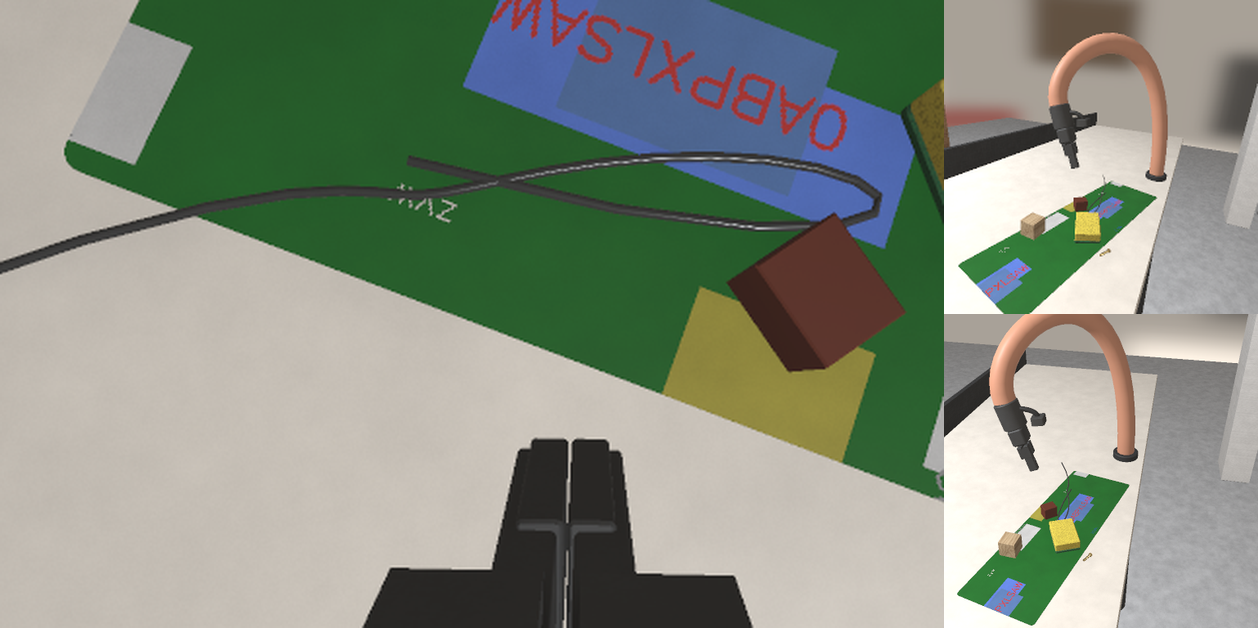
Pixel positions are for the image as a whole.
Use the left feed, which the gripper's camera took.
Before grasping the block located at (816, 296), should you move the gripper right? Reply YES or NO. YES
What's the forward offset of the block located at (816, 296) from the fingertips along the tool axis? ~84 mm
